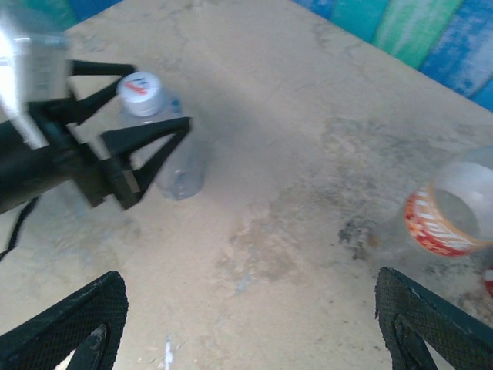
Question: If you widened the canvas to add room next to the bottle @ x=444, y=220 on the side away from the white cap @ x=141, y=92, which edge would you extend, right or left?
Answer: Right

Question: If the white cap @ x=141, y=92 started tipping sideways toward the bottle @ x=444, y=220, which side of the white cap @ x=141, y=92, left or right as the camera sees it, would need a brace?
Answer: Right

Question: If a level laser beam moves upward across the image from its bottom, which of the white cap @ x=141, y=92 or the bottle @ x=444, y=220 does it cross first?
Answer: The bottle

